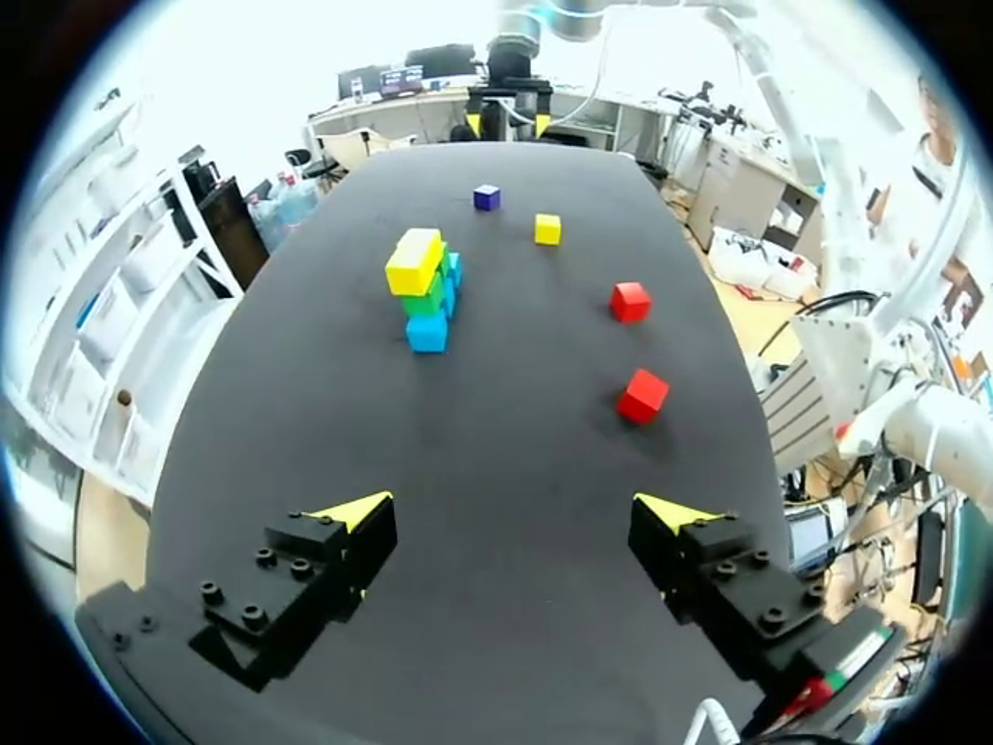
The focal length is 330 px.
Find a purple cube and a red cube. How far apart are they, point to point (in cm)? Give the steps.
Purple cube: pixel (487, 194), depth ≈ 43.1 cm
Red cube: pixel (643, 399), depth ≈ 24.8 cm
Offset across the image ≈ 32.4 cm
Depth offset = 43.1 - 24.8 = 18.3 cm
Straight-line distance = √(offset across the image² + depth offset²) = √(32.4² + 18.3²) = 37.2 cm
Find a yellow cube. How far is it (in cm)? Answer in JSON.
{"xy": [415, 259], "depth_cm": 24.4}
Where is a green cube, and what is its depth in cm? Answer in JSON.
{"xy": [429, 303], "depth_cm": 27.2}
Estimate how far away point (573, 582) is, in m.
0.196
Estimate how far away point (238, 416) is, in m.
0.255
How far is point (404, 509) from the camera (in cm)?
22.3
